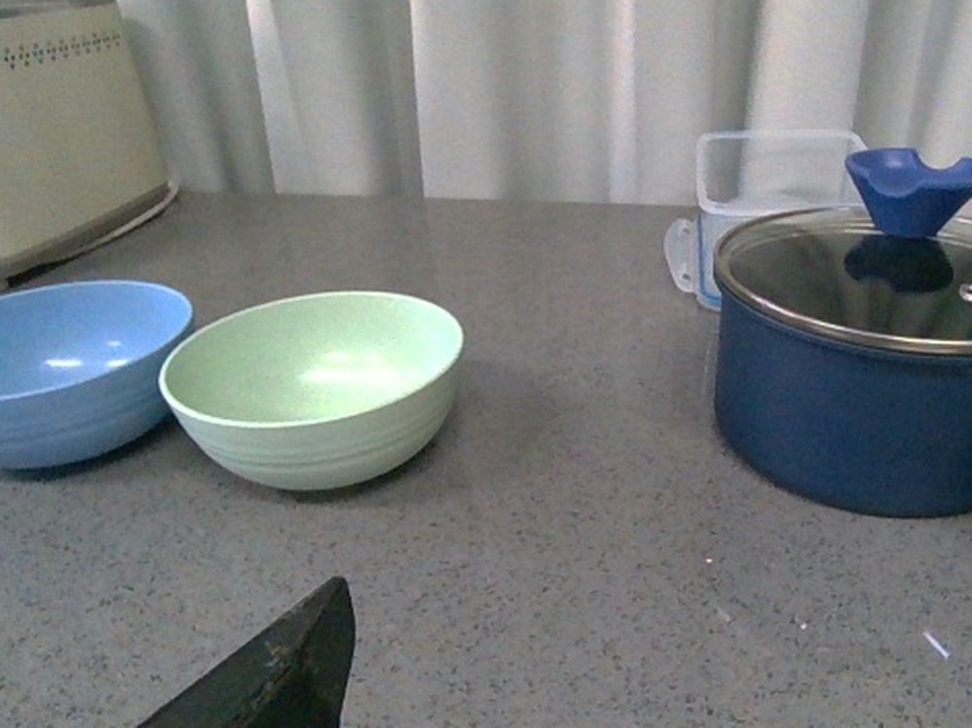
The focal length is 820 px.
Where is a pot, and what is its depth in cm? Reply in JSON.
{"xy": [896, 385], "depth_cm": 32.9}
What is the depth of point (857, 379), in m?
0.334
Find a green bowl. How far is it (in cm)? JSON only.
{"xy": [311, 391], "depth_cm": 44.1}
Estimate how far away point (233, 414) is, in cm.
40.3
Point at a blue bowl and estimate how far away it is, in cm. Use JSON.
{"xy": [56, 365], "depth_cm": 45.5}
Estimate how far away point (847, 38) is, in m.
0.679
